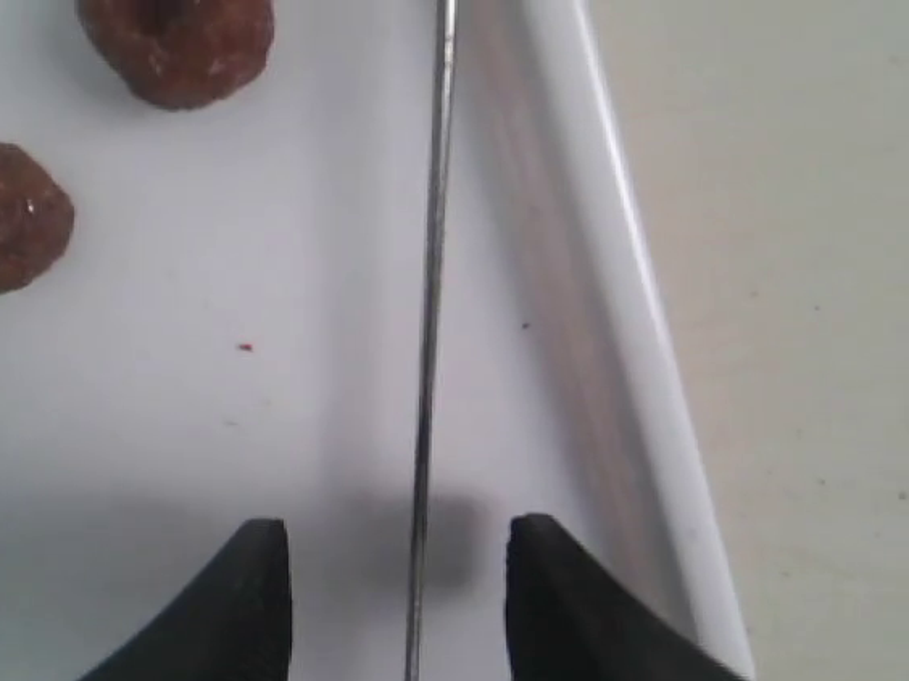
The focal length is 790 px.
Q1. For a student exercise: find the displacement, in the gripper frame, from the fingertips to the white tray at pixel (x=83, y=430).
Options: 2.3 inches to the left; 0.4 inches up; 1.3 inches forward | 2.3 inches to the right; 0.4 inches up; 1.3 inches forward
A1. 2.3 inches to the left; 0.4 inches up; 1.3 inches forward

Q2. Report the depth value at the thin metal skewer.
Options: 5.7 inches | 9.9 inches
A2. 5.7 inches

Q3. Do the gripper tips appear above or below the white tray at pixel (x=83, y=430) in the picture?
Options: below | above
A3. below

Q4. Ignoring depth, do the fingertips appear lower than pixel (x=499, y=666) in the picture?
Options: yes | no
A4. no

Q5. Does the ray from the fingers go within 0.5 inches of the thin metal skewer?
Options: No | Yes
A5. No

